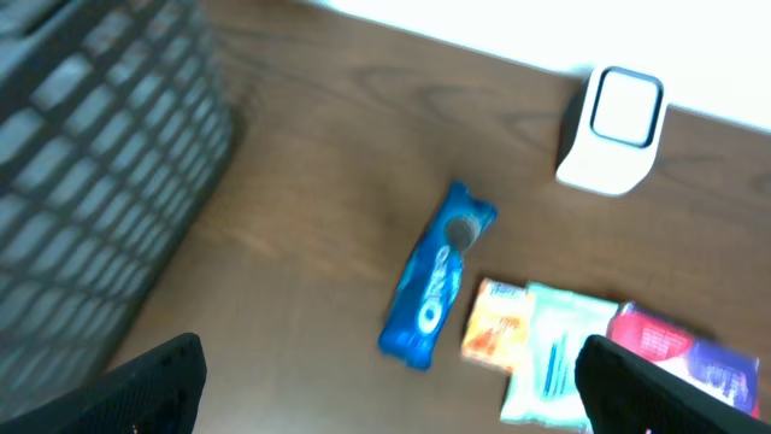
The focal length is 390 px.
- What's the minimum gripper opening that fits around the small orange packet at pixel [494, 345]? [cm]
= 5.5
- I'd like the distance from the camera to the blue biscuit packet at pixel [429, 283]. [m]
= 0.377
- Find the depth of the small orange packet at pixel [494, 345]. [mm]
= 360
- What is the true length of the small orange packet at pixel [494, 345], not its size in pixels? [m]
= 0.078
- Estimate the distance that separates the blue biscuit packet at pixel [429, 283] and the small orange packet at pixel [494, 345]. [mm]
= 81
